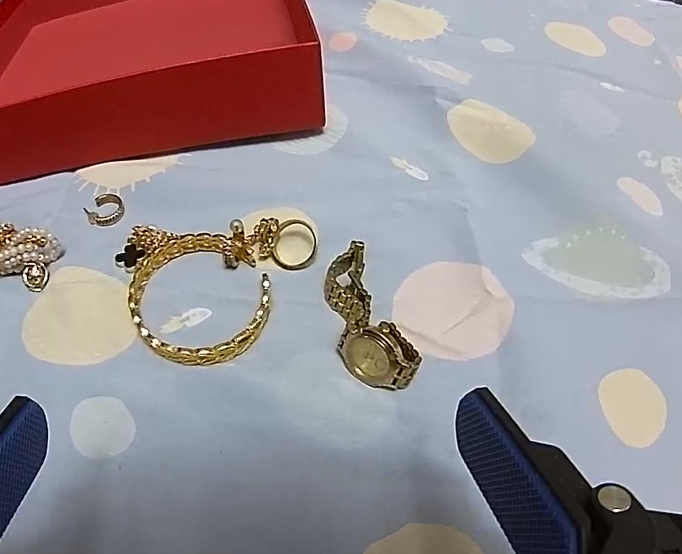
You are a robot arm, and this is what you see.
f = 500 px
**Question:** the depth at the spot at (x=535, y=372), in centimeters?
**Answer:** It's 17.8 cm away.

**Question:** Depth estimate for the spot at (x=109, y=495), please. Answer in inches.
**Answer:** Its depth is about 5.7 in.

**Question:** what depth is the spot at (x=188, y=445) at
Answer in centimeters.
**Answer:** 15.8 cm, roughly.

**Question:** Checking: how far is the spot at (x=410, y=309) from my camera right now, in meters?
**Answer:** Around 0.195 m.

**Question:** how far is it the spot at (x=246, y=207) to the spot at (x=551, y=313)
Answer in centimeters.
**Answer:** The distance is about 14.1 cm.

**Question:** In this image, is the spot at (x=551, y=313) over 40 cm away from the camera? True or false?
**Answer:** false

